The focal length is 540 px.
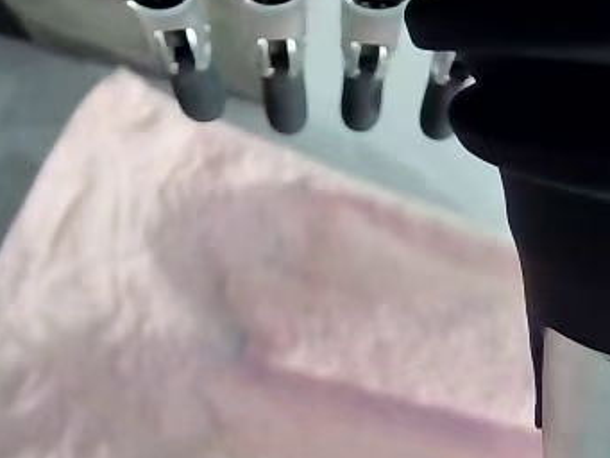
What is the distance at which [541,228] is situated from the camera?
3.06 inches

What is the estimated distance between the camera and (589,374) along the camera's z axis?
8.2 cm

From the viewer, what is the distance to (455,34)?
0.215ft

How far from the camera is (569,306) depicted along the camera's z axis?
0.261 ft

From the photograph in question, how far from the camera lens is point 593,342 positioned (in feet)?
0.258

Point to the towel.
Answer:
(222, 449)
